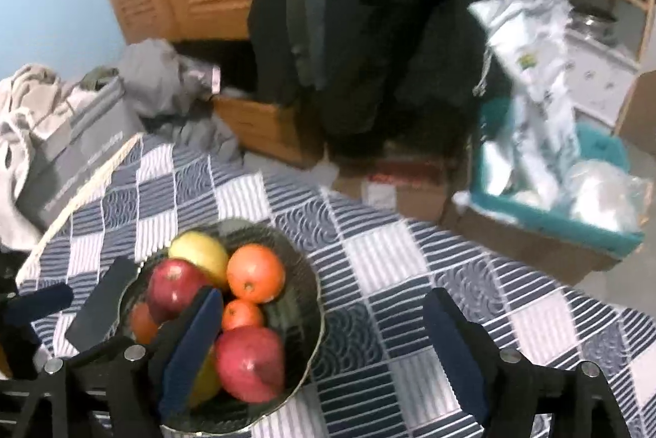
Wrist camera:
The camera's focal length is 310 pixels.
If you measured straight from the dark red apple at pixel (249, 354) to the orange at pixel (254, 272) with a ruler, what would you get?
9.4 centimetres.

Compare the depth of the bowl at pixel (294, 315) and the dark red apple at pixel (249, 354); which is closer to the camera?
The dark red apple.

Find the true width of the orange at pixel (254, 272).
6.2 centimetres.

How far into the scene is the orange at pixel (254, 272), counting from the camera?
30.3 centimetres.

